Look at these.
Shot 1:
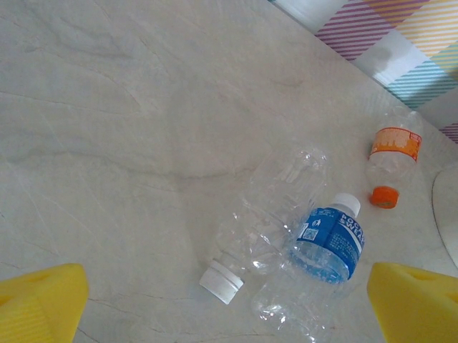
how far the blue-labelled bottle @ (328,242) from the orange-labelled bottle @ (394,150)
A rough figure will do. About 0.21 metres.
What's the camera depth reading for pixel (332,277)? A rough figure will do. About 0.26 metres.
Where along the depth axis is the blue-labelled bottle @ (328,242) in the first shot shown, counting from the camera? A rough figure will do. About 0.25 metres.
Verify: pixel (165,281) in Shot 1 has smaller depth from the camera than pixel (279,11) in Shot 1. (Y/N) Y.
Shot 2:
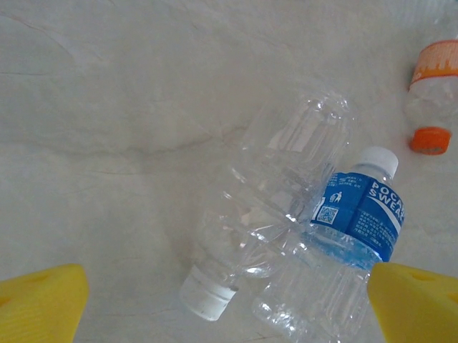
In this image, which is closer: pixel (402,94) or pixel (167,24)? Pixel (167,24).
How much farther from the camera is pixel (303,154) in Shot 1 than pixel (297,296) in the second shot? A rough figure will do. 0.14 metres.
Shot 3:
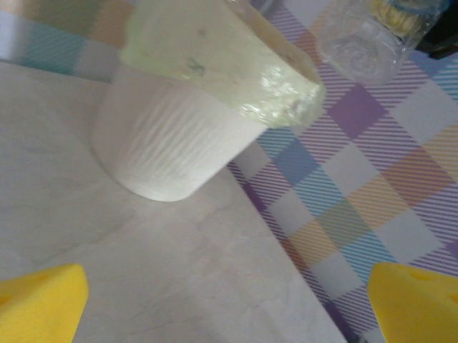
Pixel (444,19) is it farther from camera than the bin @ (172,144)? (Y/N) N.
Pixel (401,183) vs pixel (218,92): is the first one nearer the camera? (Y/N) N.
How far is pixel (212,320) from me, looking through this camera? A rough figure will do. About 0.39 metres.
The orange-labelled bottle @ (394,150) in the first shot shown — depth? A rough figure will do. About 0.38 metres.
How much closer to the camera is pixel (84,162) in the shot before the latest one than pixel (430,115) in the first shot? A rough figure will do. 0.37 metres.
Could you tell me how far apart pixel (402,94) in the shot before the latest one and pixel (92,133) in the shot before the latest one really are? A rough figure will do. About 0.32 metres.
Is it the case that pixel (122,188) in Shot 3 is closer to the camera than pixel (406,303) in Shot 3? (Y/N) N.
